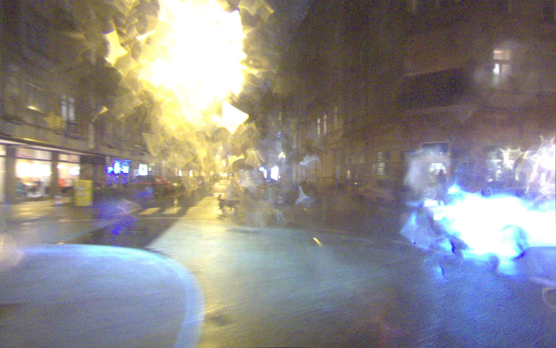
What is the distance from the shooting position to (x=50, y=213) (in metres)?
11.3

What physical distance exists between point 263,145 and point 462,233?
2388 inches

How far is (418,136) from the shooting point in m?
14.3

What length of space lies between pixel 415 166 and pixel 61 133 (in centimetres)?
2241

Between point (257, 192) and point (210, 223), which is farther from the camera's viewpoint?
point (257, 192)

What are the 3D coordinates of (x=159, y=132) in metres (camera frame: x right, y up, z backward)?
(-19.93, 6.95, -47.11)

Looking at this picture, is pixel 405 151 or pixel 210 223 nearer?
pixel 210 223

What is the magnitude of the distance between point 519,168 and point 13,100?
83.8ft

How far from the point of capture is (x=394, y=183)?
1412 centimetres

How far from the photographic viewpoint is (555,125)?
46.1 ft

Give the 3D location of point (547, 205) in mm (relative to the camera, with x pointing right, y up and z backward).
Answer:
(5637, -594, -6020)

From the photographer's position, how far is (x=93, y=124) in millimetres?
24663

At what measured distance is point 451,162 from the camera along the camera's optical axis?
44.0ft

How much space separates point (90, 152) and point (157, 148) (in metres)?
24.4

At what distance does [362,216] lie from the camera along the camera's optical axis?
10.3 meters

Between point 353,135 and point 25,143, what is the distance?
62.6 ft

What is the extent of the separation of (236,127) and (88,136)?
19118 millimetres

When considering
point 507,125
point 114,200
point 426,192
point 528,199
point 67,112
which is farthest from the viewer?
point 67,112

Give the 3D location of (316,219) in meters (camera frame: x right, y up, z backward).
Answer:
(1.33, -1.49, -10.28)

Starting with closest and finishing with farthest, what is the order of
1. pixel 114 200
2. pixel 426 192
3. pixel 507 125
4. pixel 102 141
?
pixel 507 125 → pixel 114 200 → pixel 426 192 → pixel 102 141

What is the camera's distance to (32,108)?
16.5 meters

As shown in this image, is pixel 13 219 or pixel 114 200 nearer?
pixel 13 219

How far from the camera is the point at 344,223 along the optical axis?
930 centimetres
